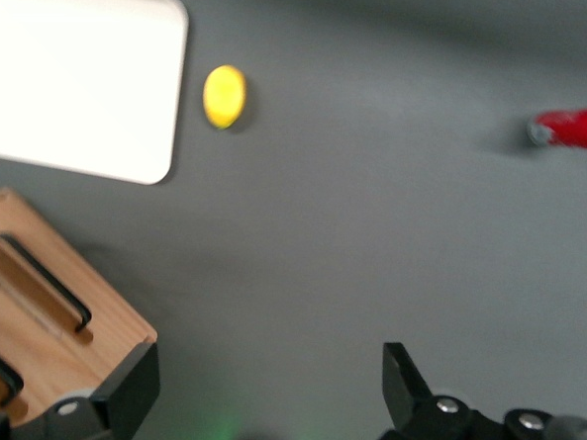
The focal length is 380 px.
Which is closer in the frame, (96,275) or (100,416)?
(100,416)

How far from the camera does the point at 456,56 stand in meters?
0.550

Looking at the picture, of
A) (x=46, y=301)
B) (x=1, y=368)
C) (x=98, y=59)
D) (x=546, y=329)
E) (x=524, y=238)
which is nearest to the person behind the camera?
(x=1, y=368)

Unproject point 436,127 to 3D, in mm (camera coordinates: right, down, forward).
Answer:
(215, -141, 575)

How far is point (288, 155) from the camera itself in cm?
58.5

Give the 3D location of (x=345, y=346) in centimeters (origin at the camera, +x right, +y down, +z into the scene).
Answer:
(9.2, 22.3, 67.2)

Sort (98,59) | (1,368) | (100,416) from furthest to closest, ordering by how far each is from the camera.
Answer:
(98,59) → (1,368) → (100,416)

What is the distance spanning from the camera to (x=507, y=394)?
2.290 ft

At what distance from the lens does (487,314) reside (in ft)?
2.152

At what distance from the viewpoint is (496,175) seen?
59.4 cm

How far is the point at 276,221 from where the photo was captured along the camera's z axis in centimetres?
61.2

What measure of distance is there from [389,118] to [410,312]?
32.9 cm

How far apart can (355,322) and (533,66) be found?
48.1 cm

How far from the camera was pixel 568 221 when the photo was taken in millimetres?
613

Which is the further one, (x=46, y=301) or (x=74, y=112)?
(x=74, y=112)

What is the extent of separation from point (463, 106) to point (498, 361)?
45.3cm

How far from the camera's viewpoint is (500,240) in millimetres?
621

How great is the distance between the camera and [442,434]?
0.085 meters

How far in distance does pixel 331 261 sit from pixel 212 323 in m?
0.233

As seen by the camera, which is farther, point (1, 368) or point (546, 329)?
point (546, 329)

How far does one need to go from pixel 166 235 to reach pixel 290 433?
0.442 metres

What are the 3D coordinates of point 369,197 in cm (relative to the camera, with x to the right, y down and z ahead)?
(12.0, -3.6, 60.3)

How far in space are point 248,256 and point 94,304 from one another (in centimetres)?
24.8
